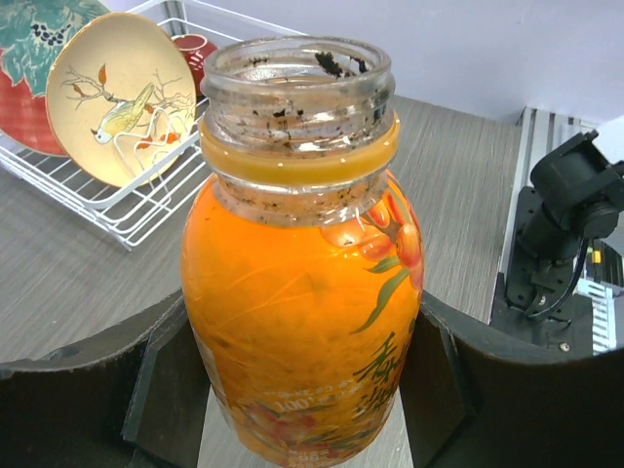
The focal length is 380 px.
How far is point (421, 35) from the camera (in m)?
0.634
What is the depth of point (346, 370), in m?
0.086
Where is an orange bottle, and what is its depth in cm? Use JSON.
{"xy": [302, 248], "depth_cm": 7.3}
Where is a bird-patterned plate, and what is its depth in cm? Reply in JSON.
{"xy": [120, 92], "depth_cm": 45.8}
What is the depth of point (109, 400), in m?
0.065
